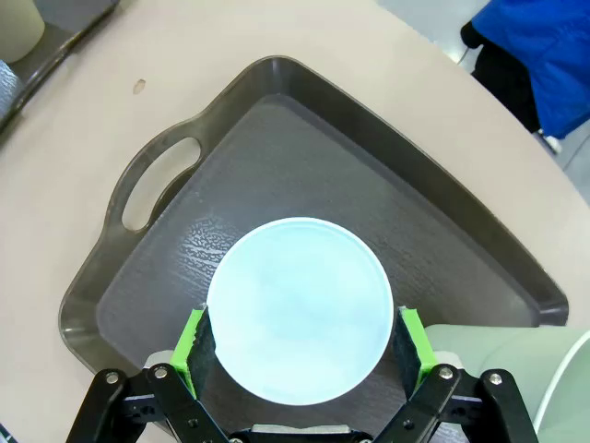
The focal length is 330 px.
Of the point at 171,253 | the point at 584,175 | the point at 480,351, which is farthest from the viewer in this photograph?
the point at 584,175

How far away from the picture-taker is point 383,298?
0.648 feet

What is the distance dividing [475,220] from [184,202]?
0.788ft

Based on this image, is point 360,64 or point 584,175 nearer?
point 360,64

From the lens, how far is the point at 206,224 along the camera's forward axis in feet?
0.801

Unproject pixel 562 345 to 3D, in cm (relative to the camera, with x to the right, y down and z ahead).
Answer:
(11.5, 5.1, 10.7)

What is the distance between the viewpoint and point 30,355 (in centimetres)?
21.0

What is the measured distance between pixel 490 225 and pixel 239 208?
212 millimetres

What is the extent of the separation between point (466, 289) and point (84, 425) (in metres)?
0.286

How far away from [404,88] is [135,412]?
12.77 inches

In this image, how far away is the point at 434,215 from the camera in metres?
0.272

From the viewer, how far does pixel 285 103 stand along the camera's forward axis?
0.890ft

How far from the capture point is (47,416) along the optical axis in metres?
0.202

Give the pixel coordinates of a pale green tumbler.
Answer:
(516, 365)

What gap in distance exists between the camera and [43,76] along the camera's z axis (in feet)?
0.795

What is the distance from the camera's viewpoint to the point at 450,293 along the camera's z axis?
0.262 m

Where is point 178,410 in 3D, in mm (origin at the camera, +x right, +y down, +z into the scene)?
(-32, 48, 77)
